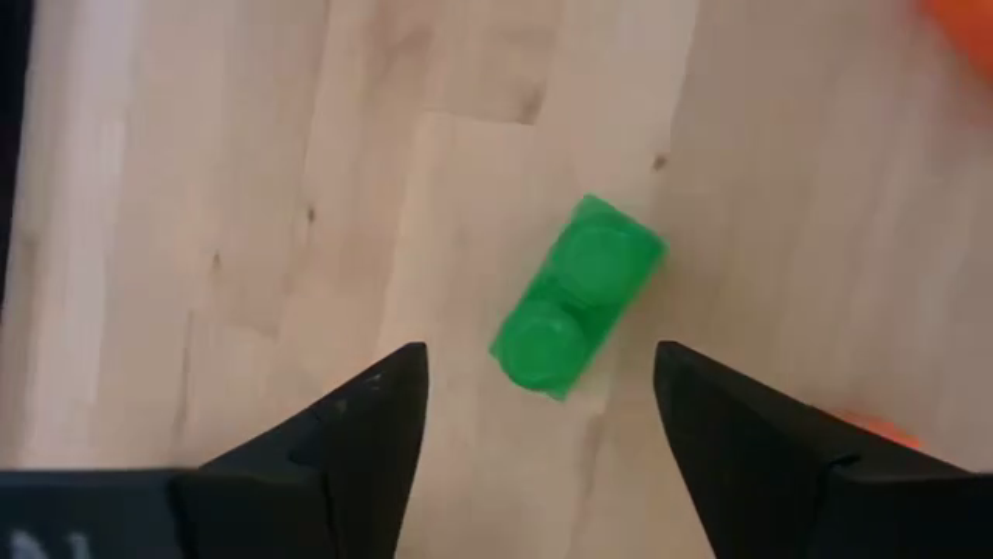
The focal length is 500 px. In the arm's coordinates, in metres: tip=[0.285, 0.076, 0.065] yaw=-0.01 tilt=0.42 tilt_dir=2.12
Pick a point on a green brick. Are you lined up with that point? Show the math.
Green brick: pixel (574, 292)
Spot straight below the gripper: (564, 353)
Gap right in the image ≈ 0.003 m
Gap up in the image ≈ 0.017 m
Image right, in the arm's axes = (cos(yaw), sin(yaw)) = (cos(-0.01), sin(-0.01)) = (1.000, -0.010)
Image up, in the arm's axes = (-sin(yaw), cos(yaw)) = (0.010, 1.000)
Move = gap right × image right + gap up × image up = 0.003 × (1.000, -0.010) + 0.017 × (0.010, 1.000) = (0.003, 0.017) m
Target = tip + move = (0.285, 0.076) + (0.003, 0.017) = (0.288, 0.093) m
Length of the move = √(0.003² + 0.017²) = 0.017 m
Lined up (within 0.02 m)? 0.017 < 0.02, so yes
